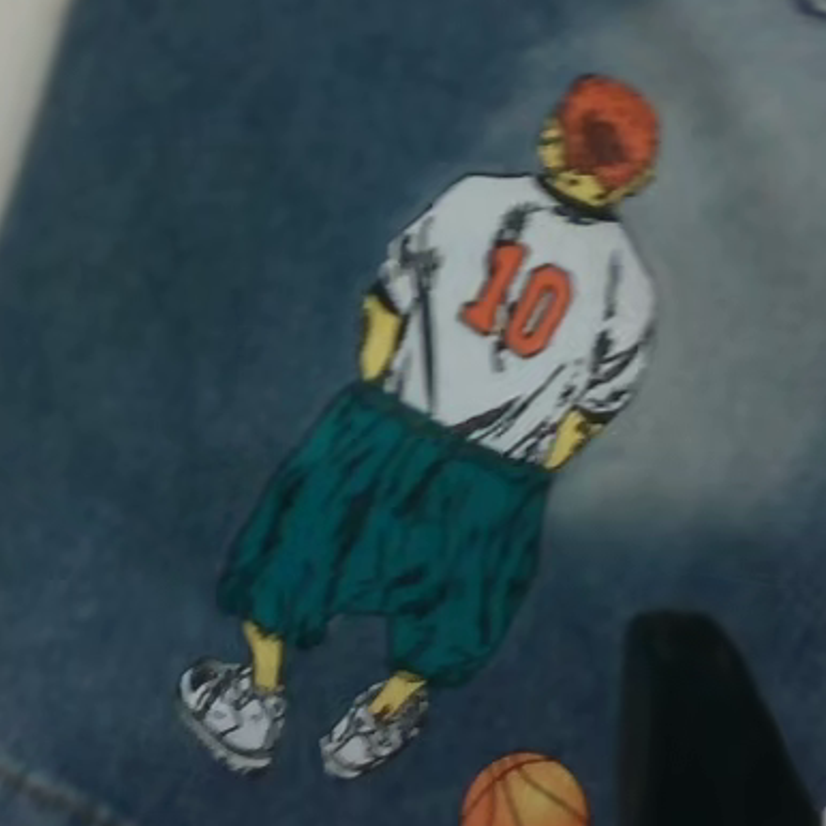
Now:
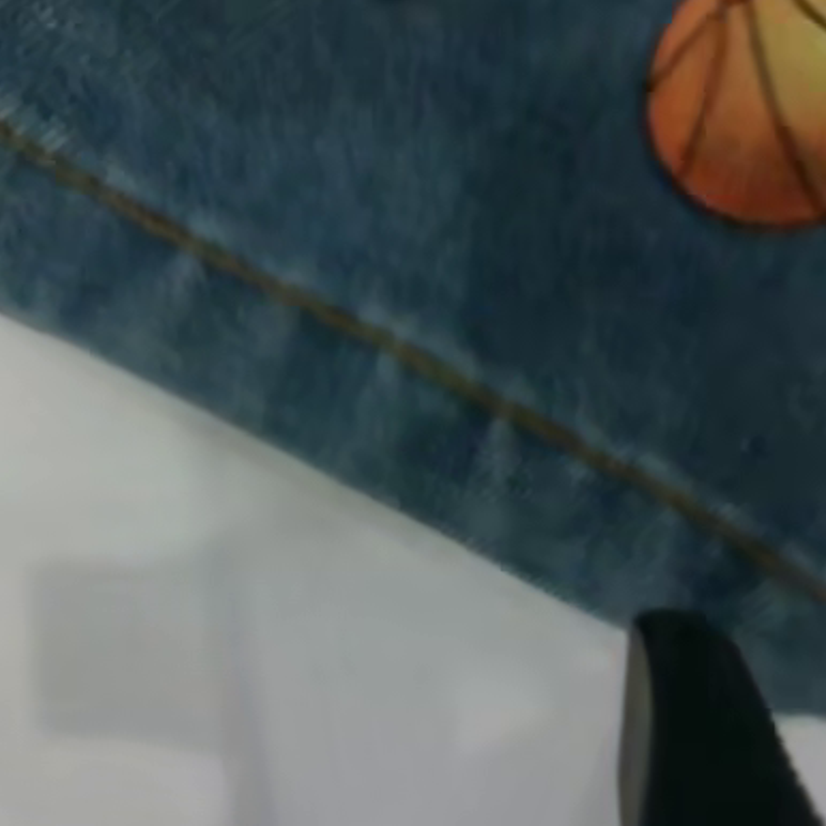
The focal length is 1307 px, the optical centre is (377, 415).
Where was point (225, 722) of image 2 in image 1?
out of view
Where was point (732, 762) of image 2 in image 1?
on the gripper
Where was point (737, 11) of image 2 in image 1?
[499, 784]
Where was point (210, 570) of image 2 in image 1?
out of view
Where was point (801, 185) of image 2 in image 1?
out of view
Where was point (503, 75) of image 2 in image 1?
[393, 817]
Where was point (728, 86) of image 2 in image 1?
[498, 819]
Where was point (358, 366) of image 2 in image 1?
out of view
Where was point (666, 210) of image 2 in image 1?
out of view
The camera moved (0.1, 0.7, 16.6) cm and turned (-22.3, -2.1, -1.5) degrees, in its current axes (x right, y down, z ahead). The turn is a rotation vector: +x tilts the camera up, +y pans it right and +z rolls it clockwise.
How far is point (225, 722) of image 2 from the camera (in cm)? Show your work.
Same point in image 1: out of view, so can't triangulate
Depth by eye ≈ 16.0 cm
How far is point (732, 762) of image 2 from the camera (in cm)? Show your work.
Same point in image 1: it moves with the camera, so can't triangulate
Depth by eye ≈ 9.6 cm
